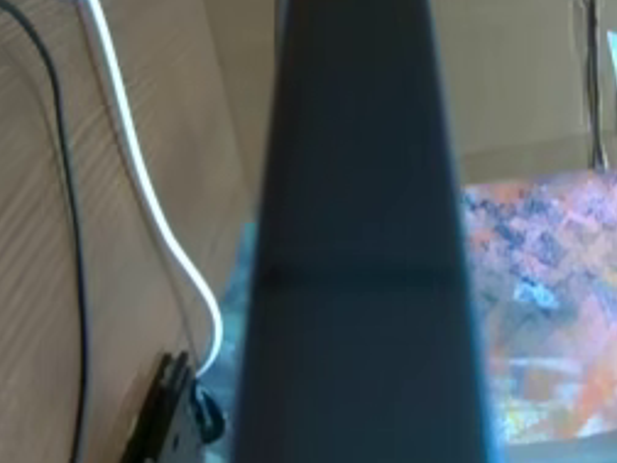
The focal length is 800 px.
Between the surface at (255,109) and the surface at (57,82), the greater distance from the camera belongs to the surface at (255,109).
Between the surface at (461,28) and the surface at (444,238), the greater distance from the camera belongs to the surface at (461,28).
The surface at (57,79) appears at a camera distance of 51.2 cm.
Judging by eye, the surface at (539,20) is 89.2 cm from the camera.
The distance between the lens and the surface at (224,118) is 91.1 cm.
Measured point to point, the surface at (539,20) and the surface at (57,79) are 58.9 cm apart.
